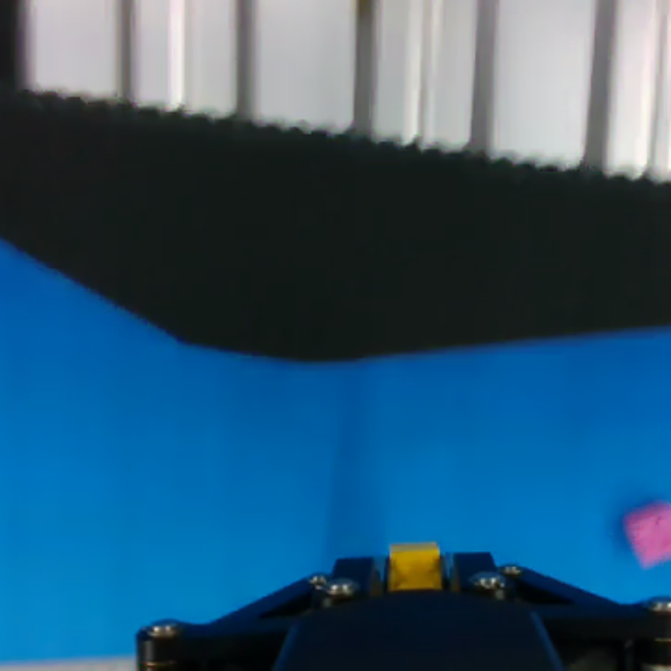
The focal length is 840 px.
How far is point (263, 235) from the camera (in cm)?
29.7
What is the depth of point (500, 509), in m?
0.310
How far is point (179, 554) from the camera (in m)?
0.309
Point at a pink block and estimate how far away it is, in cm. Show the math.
Position in the image: (653, 528)
Opposite edges: (645, 508), (665, 560)
Apparent span = sqrt((665 - 645)^2 + (560 - 508)^2) = 56 px
Real span: about 2.1 cm
Distance from the camera = focal length * real span / apparent span = 840 * 2.1 / 56 = 31.5 cm
